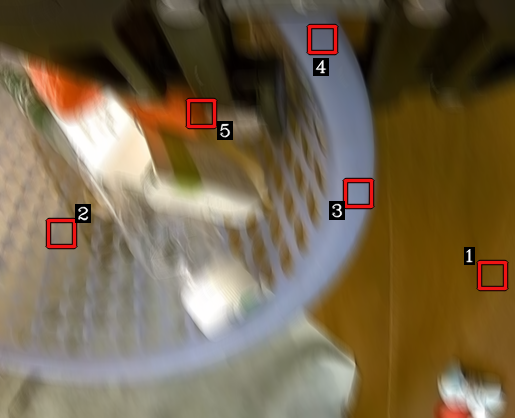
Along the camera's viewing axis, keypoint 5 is 12.7 cm out.
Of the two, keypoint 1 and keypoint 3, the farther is keypoint 1.
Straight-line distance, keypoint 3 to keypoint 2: 17.7 cm.
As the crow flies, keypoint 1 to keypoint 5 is 22.0 cm.
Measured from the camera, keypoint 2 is 22.0 cm away.
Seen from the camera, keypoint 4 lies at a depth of 8.3 cm.
